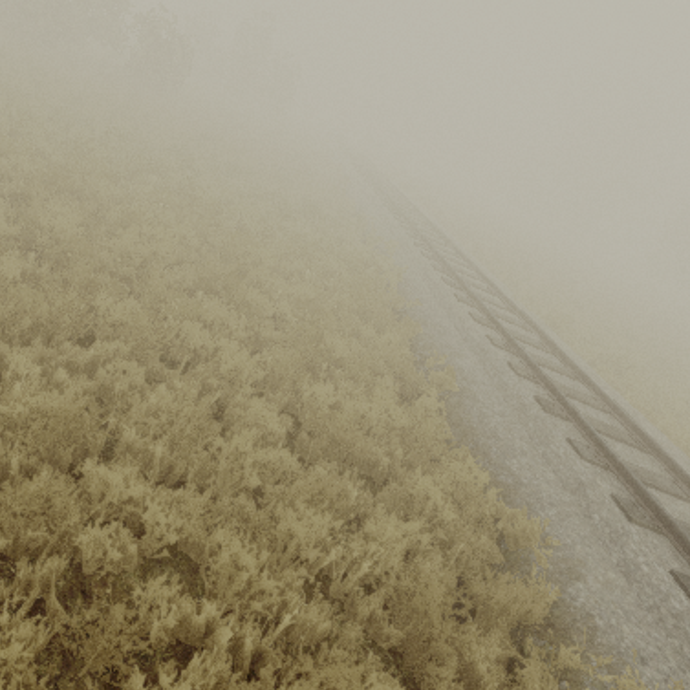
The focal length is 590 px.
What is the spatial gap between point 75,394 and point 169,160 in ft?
35.2

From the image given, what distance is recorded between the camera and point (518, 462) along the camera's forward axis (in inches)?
323

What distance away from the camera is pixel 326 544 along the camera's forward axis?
221 inches

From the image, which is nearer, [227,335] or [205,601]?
[205,601]

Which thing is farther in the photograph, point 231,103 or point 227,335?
point 231,103

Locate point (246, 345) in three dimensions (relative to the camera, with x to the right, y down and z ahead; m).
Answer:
(-1.48, -0.04, 8.64)

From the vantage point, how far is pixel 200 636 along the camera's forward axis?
4.27 m

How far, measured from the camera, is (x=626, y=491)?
8.64 metres

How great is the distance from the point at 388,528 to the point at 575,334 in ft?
49.1

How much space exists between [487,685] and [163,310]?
5033mm

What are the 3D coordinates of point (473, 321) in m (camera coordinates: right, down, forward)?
(2.77, -0.62, 13.26)

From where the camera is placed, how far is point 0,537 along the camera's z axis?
396 centimetres

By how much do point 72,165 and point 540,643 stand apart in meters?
11.2

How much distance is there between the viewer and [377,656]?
4.95 m

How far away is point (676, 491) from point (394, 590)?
584 cm

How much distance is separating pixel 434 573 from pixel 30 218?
6.93 m

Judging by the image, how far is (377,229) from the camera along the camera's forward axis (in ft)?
63.4

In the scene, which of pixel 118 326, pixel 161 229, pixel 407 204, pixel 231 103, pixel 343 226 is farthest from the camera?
pixel 231 103

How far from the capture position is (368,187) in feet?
91.5

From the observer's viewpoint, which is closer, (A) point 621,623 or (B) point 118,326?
(A) point 621,623

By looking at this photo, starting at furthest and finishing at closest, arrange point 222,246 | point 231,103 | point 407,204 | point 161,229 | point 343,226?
point 231,103 > point 407,204 > point 343,226 > point 222,246 > point 161,229

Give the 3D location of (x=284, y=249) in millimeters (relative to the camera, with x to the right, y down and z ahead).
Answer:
(-1336, -2115, 12481)
